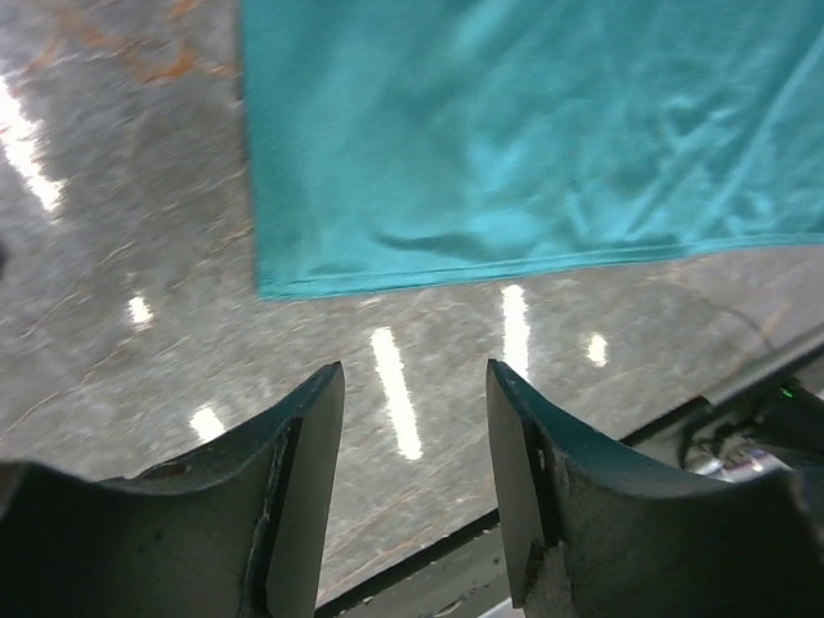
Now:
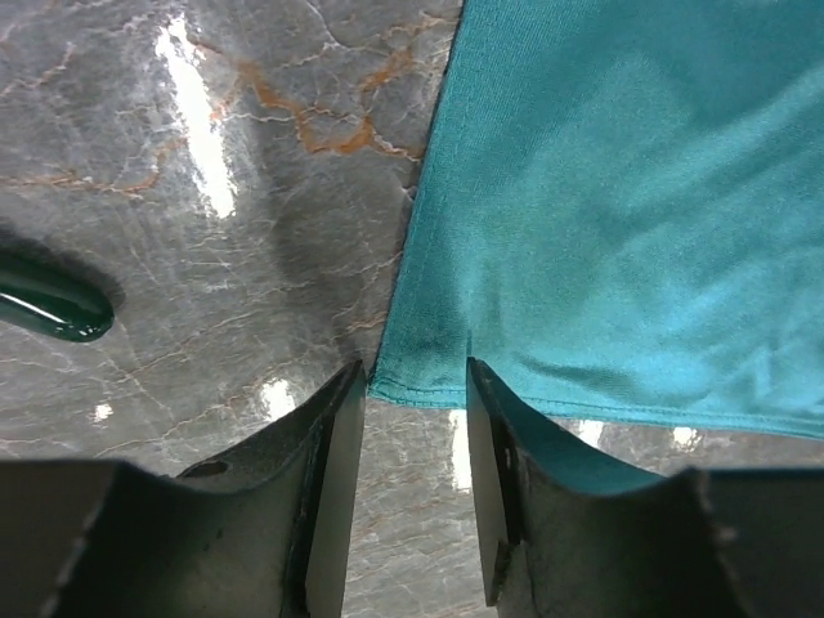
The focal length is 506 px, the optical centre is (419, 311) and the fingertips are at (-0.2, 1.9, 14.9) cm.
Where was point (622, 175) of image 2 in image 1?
[409, 60]
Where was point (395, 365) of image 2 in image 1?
[273, 264]
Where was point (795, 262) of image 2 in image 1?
[567, 113]
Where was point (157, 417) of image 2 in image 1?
[71, 365]
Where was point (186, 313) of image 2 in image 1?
[70, 255]
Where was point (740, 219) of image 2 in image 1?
[513, 84]
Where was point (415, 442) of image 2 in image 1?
[314, 337]
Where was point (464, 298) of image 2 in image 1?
[313, 190]
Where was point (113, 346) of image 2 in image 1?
[9, 302]
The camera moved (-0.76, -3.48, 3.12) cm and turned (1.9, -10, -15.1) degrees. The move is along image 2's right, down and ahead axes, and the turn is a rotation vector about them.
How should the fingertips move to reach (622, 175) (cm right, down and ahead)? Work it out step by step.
Match in image 1: (409, 60)
Lens distortion: small
Corrected for the turn = (409, 60) rotated by (-1.9, 10, 15.1) degrees = (561, 93)
Disparity in y = 93 - 175 = -82 px
Pixels from centre = 93 - 311 = -218 px
Depth = (focal length × move down - pixels from centre × move ahead) / disparity = (506 × (-3.48) - (-218) × 3.12) / (-82) = (-1760.88 - (-680.16)) / (-82) = -1080.72 / (-82) = 13.2 cm
Right of the camera = (x - centre x) × depth / focal length = (622 - 419) × 13.2 / 506 = 5.3 cm
Down from the camera = (y - centre y) × depth / focal length = (175 - 311) × 13.2 / 506 = -3.5 cm
From the fingertips = (right, down, depth) - fingertips = (5.3, -3.5, 13.2) - (-0.2, 1.9, 14.9) = (5.5, -5.4, -1.7) cm
Between the fingers? no
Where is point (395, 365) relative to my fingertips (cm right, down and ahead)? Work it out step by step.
Match in image 1: (273, 264)
Lens distortion: small
Corrected for the turn = (273, 264) rotated by (-1.9, 10, 15.1) degrees = (379, 258)
Disparity in y = 258 - 365 = -107 px
Pixels from centre = 258 - 311 = -53 px
Depth = (focal length × move down - pixels from centre × move ahead) / disparity = (506 × (-3.48) - (-53) × 3.12) / (-107) = (-1760.88 - (-165.36)) / (-107) = -1595.52 / (-107) = 14.9 cm
Right of the camera = (x - centre x) × depth / focal length = (395 - 419) × 14.9 / 506 = -0.7 cm
Down from the camera = (y - centre y) × depth / focal length = (365 - 311) × 14.9 / 506 = 1.6 cm
From the fingertips = (right, down, depth) - fingertips = (-0.7, 1.6, 14.9) - (-0.2, 1.9, 14.9) = (-0.5, -0.3, 0.0) cm
Between the fingers? yes
